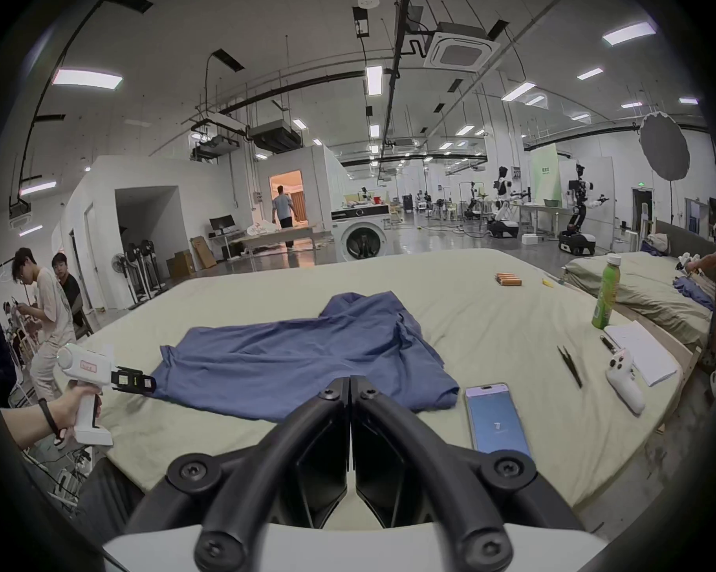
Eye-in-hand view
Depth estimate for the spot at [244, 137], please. Depth: 531.0 cm.
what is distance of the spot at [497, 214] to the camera Roughly 408.7 cm from the viewpoint.
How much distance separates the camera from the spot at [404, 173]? Its depth is about 759.5 cm.
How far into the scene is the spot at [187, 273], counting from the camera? Its depth is about 458.1 cm.
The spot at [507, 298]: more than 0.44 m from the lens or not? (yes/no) yes
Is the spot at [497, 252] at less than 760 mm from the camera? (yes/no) no
